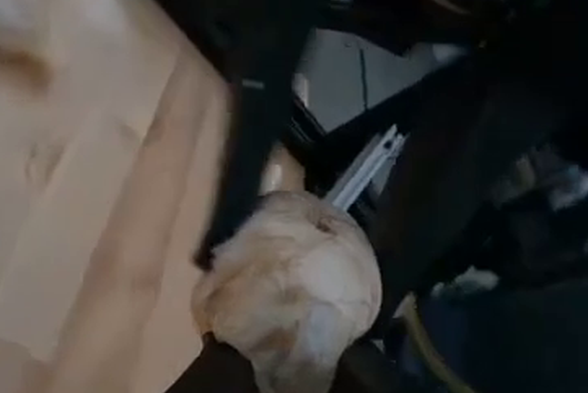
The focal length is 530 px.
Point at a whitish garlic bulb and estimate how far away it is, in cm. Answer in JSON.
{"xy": [289, 292], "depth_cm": 9.7}
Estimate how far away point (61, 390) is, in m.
0.26
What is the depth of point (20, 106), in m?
0.31
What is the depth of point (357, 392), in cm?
8.1
